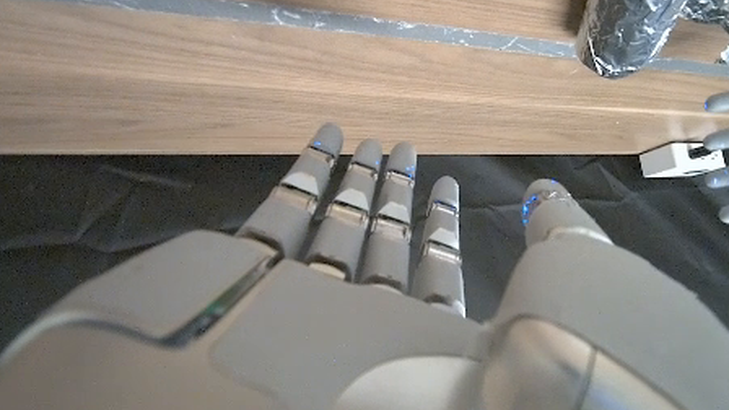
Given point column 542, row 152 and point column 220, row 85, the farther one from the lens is point column 542, row 152.
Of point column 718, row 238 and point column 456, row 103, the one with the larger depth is point column 718, row 238.
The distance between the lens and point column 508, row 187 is 0.590 m.
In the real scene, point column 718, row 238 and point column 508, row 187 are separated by 0.459 m, point to point.
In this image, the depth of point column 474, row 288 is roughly 0.528 m.
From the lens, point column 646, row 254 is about 0.588 m away.
